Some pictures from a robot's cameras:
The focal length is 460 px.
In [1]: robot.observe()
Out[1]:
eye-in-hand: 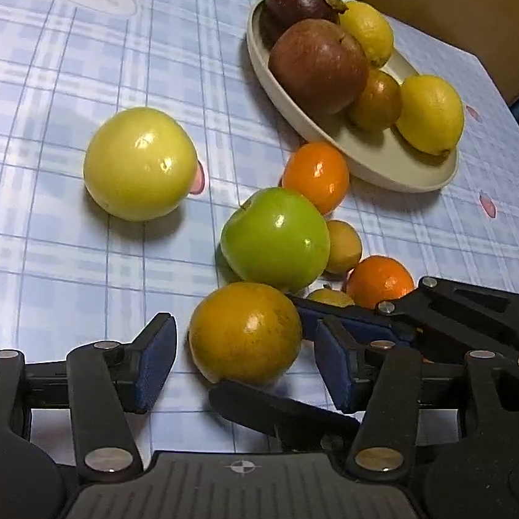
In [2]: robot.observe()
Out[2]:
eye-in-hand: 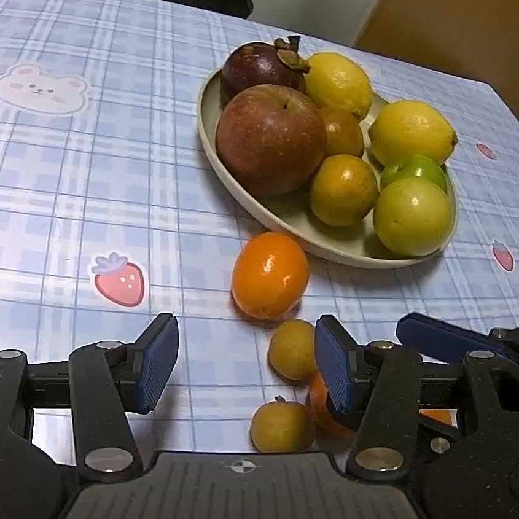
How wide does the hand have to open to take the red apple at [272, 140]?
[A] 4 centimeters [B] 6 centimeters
B
